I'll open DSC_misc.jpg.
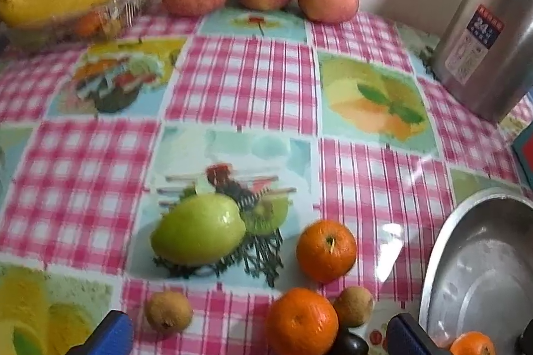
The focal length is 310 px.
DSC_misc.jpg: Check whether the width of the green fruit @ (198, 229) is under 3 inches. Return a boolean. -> True
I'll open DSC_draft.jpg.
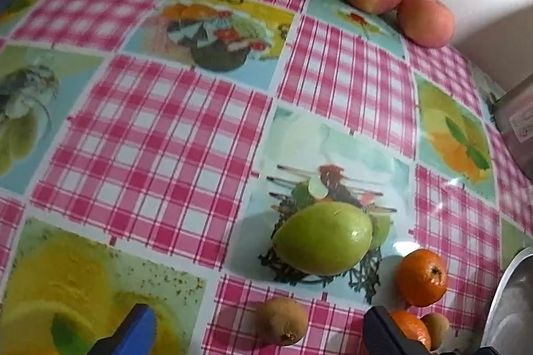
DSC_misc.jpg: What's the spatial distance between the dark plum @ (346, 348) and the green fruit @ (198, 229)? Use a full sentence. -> The green fruit @ (198, 229) lies at a distance from the dark plum @ (346, 348) of about 4.1 inches.
